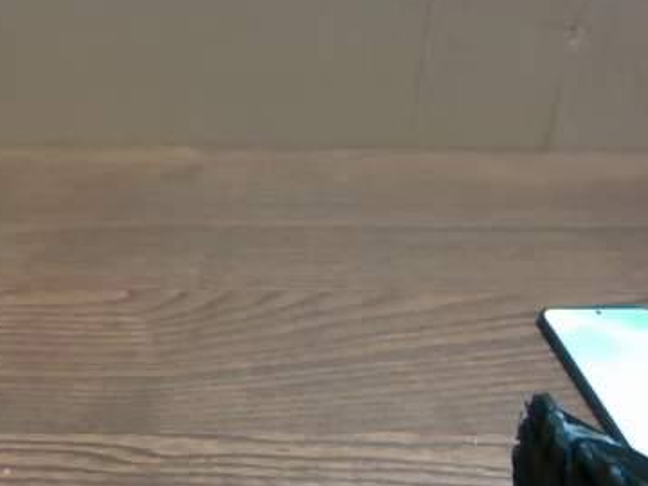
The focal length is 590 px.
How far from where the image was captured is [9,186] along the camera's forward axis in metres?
0.510

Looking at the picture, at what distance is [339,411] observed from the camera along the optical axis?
1.049 feet

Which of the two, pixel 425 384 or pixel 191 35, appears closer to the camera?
pixel 425 384

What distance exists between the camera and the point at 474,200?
538mm

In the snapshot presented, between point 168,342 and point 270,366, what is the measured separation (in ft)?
0.216

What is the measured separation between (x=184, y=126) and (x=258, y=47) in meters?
0.114

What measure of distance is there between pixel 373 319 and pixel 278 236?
115 mm

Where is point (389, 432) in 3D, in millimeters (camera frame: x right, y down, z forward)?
(33, 98, 310)

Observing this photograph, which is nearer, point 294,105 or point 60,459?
point 60,459

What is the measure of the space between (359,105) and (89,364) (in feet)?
1.282

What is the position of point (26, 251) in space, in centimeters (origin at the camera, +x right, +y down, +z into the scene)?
(-22.7, 0.7, 42.1)

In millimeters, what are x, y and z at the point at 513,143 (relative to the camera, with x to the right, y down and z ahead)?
(199, -107, 649)

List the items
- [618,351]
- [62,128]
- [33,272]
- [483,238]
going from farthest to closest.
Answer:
[62,128], [483,238], [33,272], [618,351]

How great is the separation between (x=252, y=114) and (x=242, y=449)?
391 millimetres

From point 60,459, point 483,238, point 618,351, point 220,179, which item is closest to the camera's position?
point 60,459

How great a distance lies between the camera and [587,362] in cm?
35.5

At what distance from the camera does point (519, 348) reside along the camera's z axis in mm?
375

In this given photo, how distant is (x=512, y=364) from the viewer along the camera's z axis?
0.362 meters

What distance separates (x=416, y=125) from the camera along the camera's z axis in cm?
62.6

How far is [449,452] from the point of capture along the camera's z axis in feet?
0.995

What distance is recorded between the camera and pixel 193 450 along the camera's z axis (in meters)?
0.289

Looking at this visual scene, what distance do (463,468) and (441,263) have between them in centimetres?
17.8

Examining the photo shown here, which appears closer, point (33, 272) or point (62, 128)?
point (33, 272)
